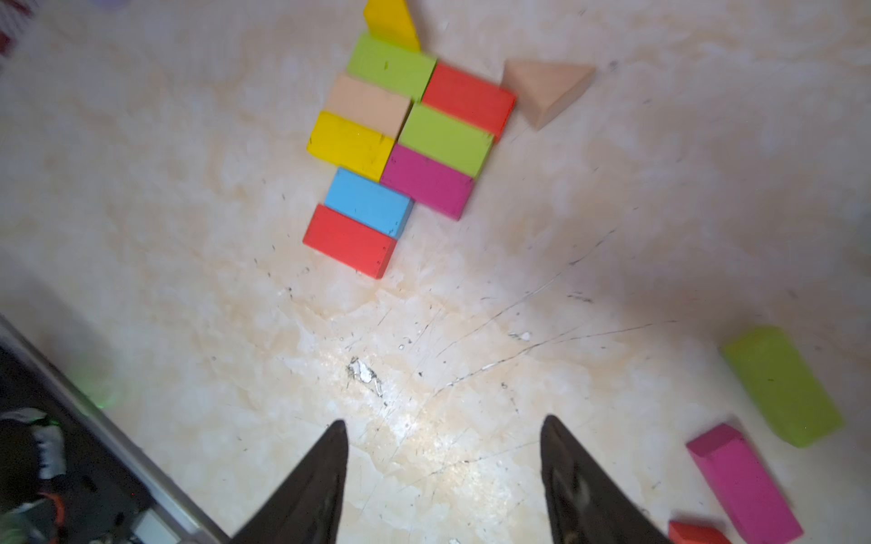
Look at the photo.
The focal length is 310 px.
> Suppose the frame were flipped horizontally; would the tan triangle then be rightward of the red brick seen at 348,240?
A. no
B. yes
A
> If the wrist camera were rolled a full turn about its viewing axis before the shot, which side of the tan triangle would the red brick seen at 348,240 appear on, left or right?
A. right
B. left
B
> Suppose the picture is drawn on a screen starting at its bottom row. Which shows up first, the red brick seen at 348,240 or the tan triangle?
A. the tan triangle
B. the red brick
B
